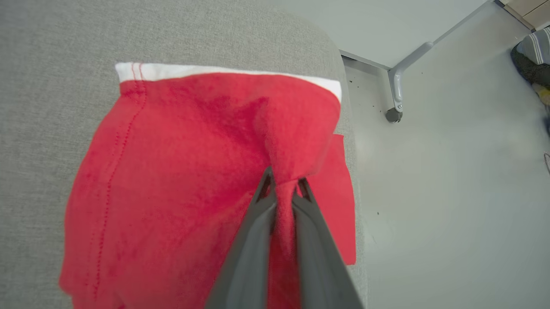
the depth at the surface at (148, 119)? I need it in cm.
Roughly 16.4 centimetres
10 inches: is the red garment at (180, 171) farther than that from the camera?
Nope
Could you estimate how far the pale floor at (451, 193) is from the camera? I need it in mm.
Roughly 881 millimetres
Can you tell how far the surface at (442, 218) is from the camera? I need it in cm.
Roughly 81.2 centimetres
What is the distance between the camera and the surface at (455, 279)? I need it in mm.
Roughly 738 millimetres
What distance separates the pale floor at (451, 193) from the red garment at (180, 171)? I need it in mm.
Roughly 1112 millimetres
